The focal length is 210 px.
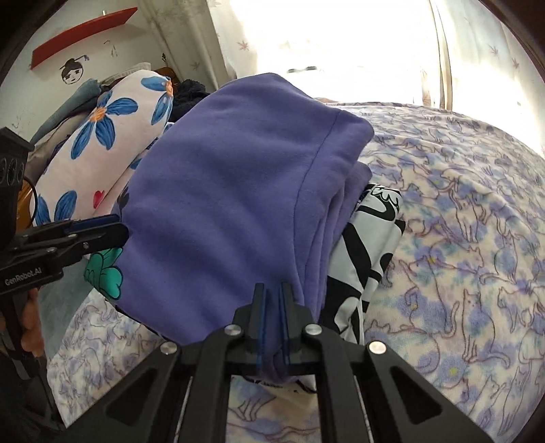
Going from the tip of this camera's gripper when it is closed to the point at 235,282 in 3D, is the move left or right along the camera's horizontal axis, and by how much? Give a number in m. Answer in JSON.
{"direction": "left", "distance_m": 0.024}

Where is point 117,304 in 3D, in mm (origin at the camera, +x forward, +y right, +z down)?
(111, -110, 49)

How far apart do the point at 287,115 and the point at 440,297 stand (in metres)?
0.288

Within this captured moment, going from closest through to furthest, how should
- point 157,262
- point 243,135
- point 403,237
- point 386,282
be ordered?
point 157,262
point 243,135
point 386,282
point 403,237

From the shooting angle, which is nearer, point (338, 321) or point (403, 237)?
point (338, 321)

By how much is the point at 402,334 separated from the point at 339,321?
146 millimetres

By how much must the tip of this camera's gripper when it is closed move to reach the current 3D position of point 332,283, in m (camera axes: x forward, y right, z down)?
(0.016, 0.042, -0.001)

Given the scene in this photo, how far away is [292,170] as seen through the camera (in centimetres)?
15.4

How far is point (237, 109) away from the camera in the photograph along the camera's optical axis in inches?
7.26

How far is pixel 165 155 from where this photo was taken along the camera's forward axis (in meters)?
0.157

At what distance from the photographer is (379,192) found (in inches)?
7.88

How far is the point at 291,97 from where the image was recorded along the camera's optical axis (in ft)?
0.611

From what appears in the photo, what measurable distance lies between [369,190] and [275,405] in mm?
271

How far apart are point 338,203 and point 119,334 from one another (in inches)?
17.56

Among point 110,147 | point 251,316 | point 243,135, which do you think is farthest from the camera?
point 110,147

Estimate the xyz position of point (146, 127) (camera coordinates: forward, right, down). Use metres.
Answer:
(0.473, -0.373, -0.318)

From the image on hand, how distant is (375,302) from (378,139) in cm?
43.7

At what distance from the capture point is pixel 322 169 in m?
0.155

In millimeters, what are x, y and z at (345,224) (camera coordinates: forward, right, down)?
(175, 63, -9)

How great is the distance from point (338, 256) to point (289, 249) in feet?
0.174

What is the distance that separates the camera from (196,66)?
808 mm

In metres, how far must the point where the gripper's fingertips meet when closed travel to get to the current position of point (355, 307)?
0.058

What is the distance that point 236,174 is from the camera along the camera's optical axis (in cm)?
15.0

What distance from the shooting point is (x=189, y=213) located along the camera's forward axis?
5.32 inches

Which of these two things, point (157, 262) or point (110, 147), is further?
point (110, 147)

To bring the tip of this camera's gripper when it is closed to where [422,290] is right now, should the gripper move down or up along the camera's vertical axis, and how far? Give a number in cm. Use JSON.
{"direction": "down", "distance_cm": 3.7}
